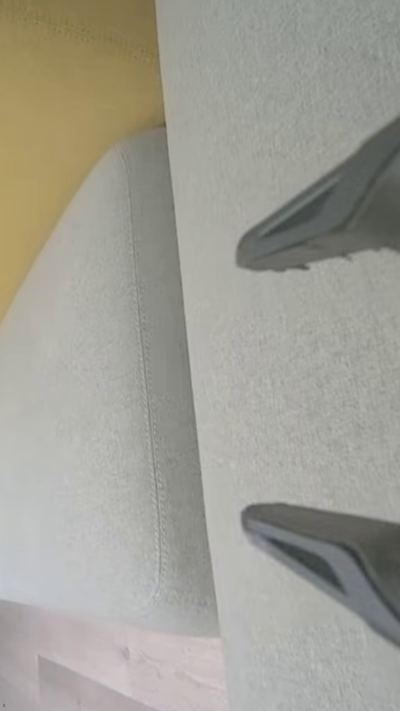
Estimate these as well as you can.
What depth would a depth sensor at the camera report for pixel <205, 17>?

41.7cm

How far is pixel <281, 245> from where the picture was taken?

9.4cm

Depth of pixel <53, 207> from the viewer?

90.6cm

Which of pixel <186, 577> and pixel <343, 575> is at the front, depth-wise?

pixel <343, 575>

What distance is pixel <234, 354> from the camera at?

36.9cm

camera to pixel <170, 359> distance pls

60.1cm

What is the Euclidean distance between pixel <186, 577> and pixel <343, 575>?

50.8cm

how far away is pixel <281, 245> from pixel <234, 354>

27.6cm

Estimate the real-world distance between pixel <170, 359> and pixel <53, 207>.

42.3cm

